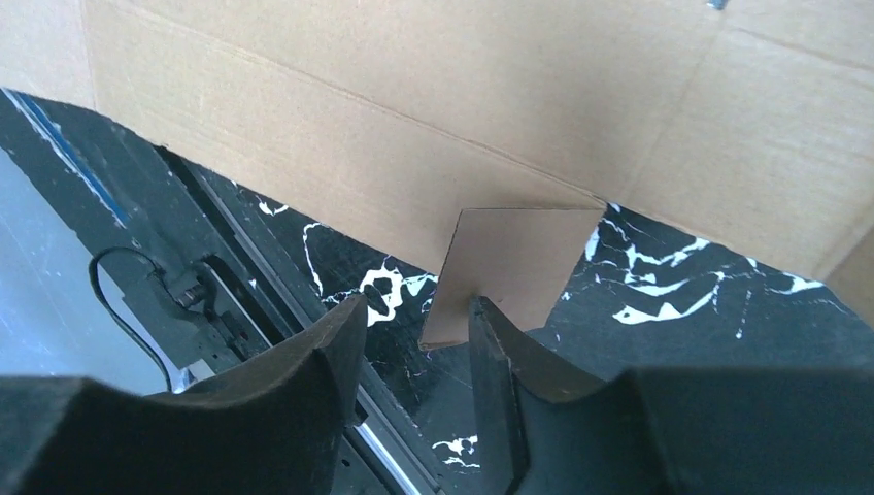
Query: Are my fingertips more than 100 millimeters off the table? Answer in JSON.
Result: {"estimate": false}
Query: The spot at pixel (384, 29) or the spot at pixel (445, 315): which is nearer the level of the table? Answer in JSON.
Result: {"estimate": "spot at pixel (384, 29)"}
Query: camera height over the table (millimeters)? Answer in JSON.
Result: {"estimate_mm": 155}
